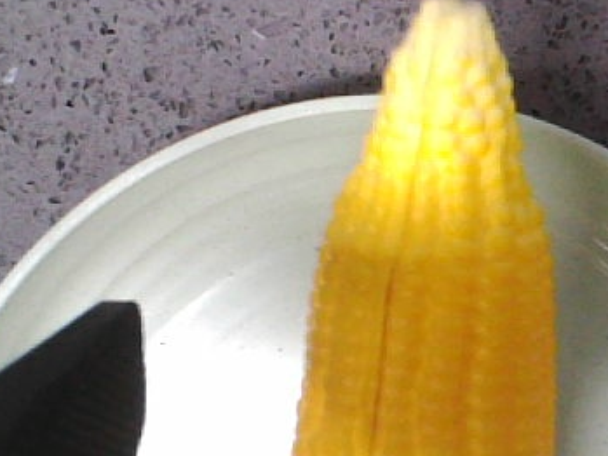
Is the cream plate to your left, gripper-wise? yes
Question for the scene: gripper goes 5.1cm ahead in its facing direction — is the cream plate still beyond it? yes
